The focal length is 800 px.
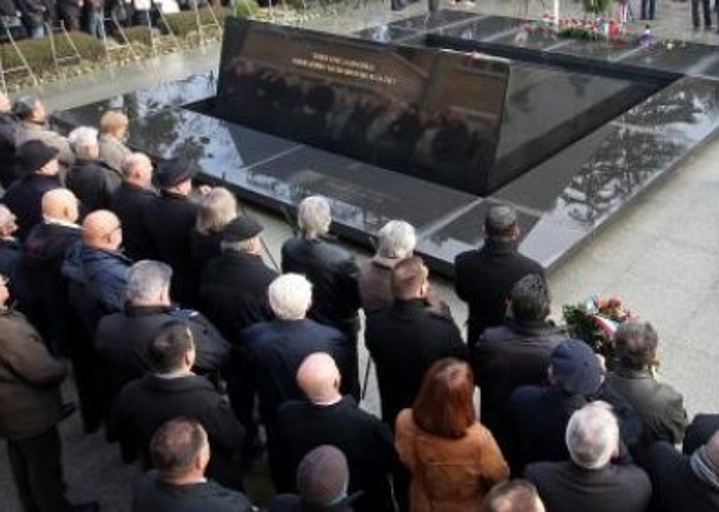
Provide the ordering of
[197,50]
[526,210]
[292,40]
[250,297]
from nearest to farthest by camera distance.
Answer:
[250,297], [526,210], [292,40], [197,50]

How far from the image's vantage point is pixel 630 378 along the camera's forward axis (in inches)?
152

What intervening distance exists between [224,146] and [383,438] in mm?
7215

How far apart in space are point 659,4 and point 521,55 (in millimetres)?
7463

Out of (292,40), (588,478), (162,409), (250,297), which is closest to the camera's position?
(588,478)

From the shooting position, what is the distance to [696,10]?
1596 cm

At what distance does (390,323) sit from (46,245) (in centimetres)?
240

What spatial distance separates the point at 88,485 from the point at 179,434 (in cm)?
275

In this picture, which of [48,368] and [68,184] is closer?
[48,368]

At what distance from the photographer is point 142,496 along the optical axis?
3506mm

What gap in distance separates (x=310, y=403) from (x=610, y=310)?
2.49 m

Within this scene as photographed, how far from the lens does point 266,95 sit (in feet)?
36.0

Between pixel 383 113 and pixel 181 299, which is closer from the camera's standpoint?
pixel 181 299

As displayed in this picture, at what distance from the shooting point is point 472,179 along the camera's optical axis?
28.7 feet

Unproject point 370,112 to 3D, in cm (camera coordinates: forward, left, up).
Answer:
(965, -14, 175)

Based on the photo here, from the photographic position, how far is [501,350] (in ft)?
14.0

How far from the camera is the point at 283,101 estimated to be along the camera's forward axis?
1074 centimetres

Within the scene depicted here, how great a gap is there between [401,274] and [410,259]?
0.52 feet

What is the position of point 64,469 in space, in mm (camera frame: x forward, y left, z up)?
(5987, 1917, -1385)

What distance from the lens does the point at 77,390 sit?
637cm

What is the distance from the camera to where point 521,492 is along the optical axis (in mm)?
2672

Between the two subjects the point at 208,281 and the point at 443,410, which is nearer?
the point at 443,410

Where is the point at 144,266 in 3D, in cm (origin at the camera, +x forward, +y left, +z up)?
(460, 113, -4)
